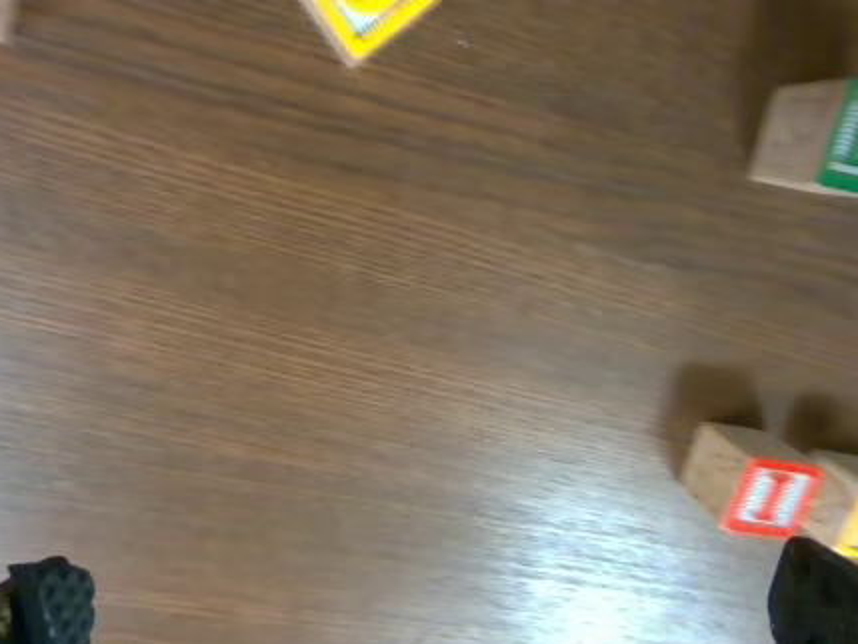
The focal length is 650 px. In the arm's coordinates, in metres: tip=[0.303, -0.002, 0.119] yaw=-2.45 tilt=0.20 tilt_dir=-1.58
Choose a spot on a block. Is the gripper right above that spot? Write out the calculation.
Block: at (847, 127)
Where the gripper would land: (359, 343)
Gap right in the picture ≈ 0.140 m
Gap up in the picture ≈ 0.070 m
Picture right, in the arm's axes = (cos(yaw), sin(yaw)) = (cos(-2.45), sin(-2.45)) = (-0.770, -0.638)
Picture up, in the arm's axes = (-sin(yaw), cos(yaw)) = (0.638, -0.770)
Move = gap right × picture right + gap up × picture up = 0.140 × (-0.770, -0.638) + 0.070 × (0.638, -0.770) = (-0.063, -0.143) m
New position = tip + move = (0.303, -0.002) + (-0.063, -0.143) = (0.240, -0.145) m
Distance to move = √((-0.063)² + (-0.143)²) = 0.156 m
Lined up (within 0.02 m)? 0.156 ≥ 0.02, so no
